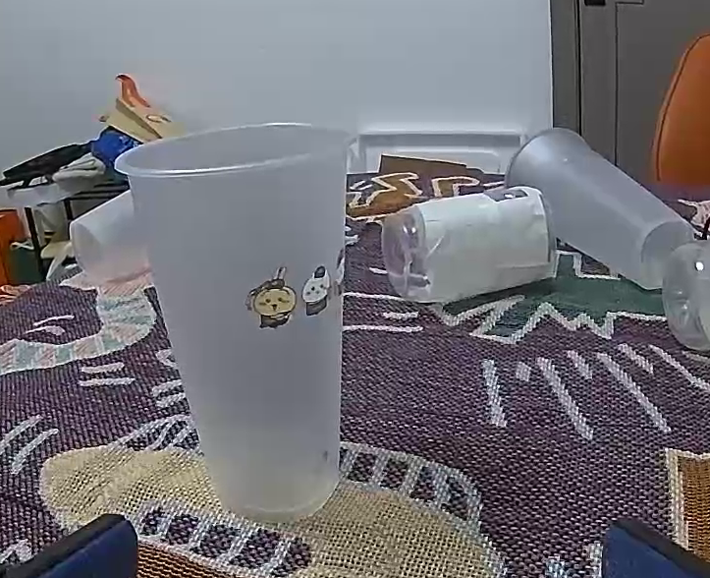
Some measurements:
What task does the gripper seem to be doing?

Approaching a cup to pick it up

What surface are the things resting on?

A patterned woven cloth

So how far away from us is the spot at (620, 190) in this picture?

Approximately 490 millimetres

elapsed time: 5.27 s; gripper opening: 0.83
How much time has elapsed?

The elapsed time is 5.27 s.

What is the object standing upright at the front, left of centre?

A frosted plastic cup

